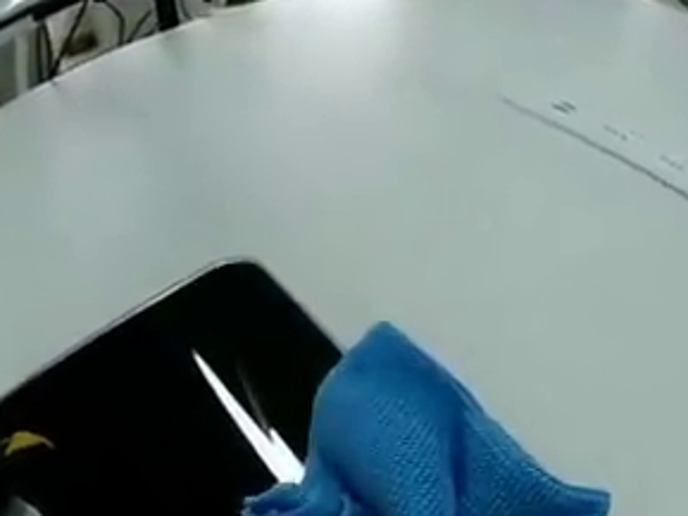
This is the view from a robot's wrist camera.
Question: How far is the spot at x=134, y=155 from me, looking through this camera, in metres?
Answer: Close to 0.316 m.

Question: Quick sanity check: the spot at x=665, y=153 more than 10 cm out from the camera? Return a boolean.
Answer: True

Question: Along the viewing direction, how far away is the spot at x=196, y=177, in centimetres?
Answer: Estimated at 28.2 cm.

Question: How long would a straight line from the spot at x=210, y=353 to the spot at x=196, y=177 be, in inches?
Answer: approx 5.4 in

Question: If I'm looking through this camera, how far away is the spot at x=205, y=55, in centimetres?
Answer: Depth: 46.5 cm.

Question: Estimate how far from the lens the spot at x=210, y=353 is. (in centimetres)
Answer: Estimated at 17.8 cm.

